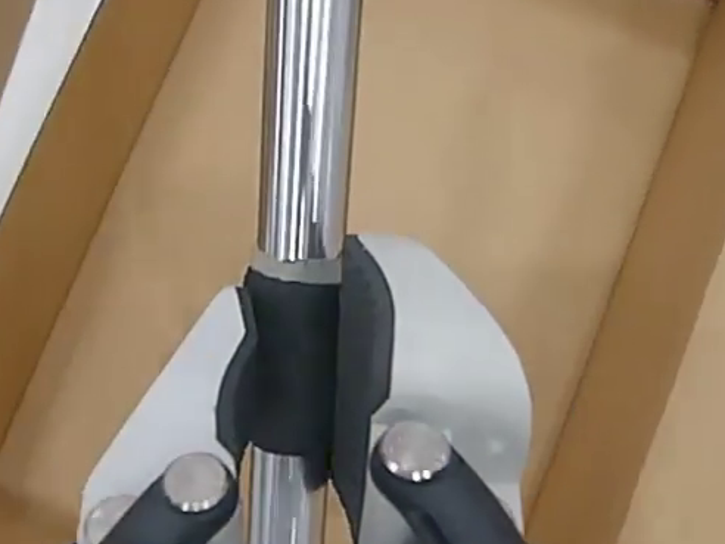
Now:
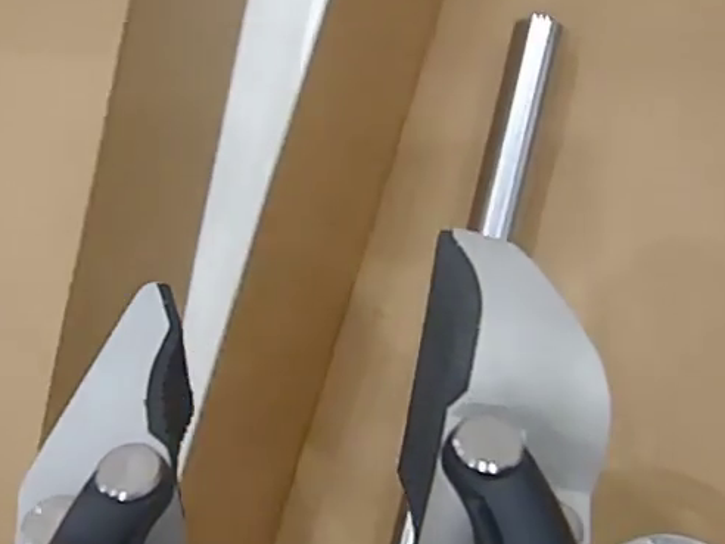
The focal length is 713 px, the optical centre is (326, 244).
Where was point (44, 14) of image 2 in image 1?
out of view
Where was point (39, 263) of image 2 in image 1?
out of view
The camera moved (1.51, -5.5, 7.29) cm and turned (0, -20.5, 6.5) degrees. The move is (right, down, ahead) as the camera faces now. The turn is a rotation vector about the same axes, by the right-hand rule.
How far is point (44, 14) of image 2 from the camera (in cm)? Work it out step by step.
In image 1: out of view, so can't triangulate
Depth: about 28.4 cm
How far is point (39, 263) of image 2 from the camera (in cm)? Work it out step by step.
In image 1: out of view, so can't triangulate
Depth: about 27.4 cm
